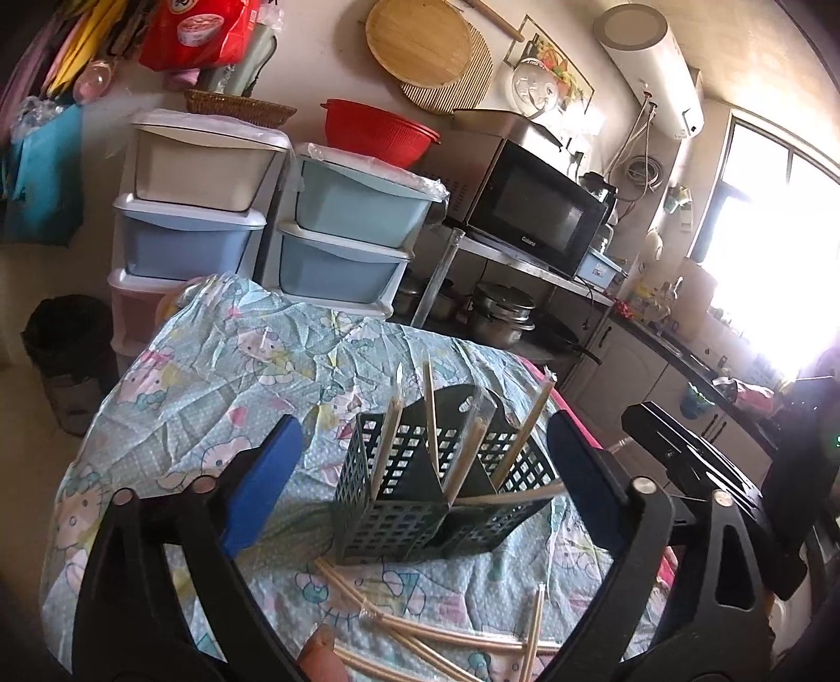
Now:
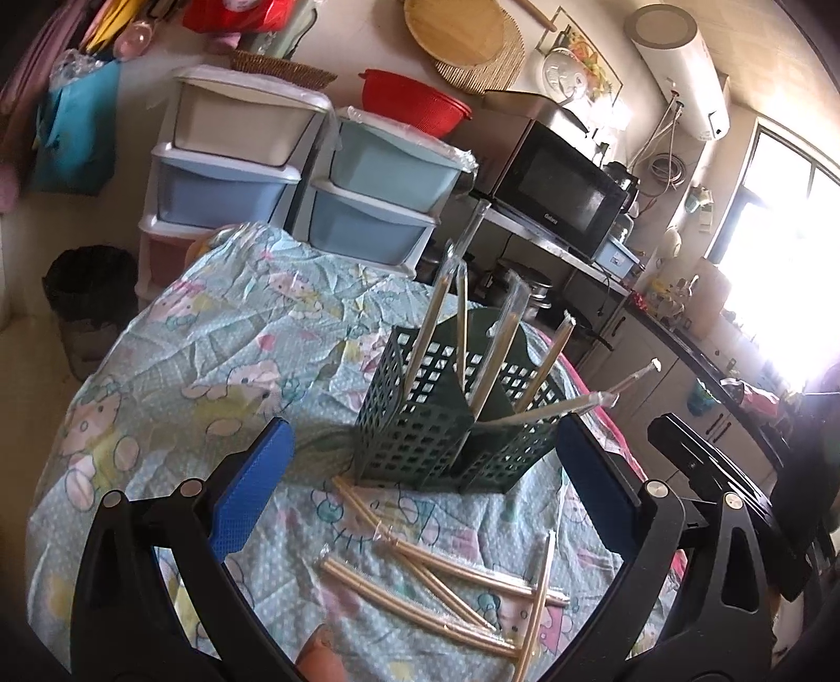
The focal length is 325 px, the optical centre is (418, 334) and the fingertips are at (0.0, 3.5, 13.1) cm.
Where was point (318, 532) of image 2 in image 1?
[306, 612]
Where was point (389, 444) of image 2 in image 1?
[365, 532]
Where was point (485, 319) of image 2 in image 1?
[457, 395]
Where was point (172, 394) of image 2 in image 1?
[149, 484]
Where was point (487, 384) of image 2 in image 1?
[462, 470]
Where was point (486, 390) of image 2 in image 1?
[461, 476]
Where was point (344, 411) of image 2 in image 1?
[321, 486]
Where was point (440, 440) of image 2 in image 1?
[416, 524]
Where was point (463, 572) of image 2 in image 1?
[451, 637]
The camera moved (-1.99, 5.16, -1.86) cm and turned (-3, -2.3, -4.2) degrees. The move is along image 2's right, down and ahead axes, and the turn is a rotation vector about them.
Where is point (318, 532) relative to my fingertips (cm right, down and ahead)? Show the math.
Match in image 1: (306, 612)
Lens distortion: too large to triangulate
Depth ≈ 20.2 cm
Right of the camera ≈ -7.5 cm
Down from the camera ≈ 14.8 cm
From the fingertips = (right, down, depth) − fingertips = (-7.5, 14.8, 20.2) − (0.0, 3.5, 13.1) = (-7.5, 11.3, 7.1) cm
Between the fingers? no
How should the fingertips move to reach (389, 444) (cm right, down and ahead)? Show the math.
Match in image 1: (365, 532)
Lens distortion: too large to triangulate
Depth ≈ 23.9 cm
Right of the camera ≈ -2.2 cm
Down from the camera ≈ 8.5 cm
From the fingertips = (right, down, depth) − fingertips = (-2.2, 8.5, 23.9) − (0.0, 3.5, 13.1) = (-2.2, 5.0, 10.8) cm
Between the fingers? no
